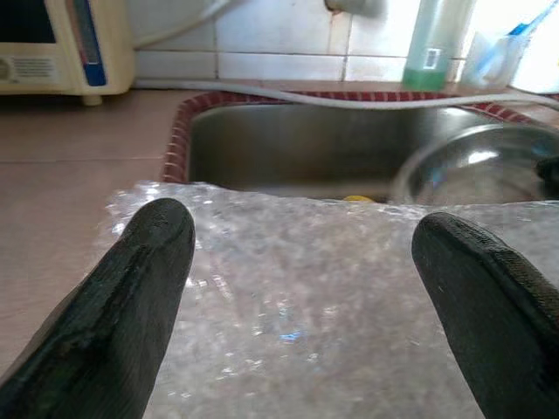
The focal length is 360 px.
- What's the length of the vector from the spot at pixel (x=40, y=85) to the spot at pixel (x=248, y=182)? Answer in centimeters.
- approx. 25.1 cm
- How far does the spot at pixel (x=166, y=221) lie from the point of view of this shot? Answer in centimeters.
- approx. 8.8 cm
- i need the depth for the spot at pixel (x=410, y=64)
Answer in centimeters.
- approx. 50.6 cm
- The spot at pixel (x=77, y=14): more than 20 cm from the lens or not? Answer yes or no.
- yes
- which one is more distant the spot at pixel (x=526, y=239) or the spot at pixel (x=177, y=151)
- the spot at pixel (x=177, y=151)
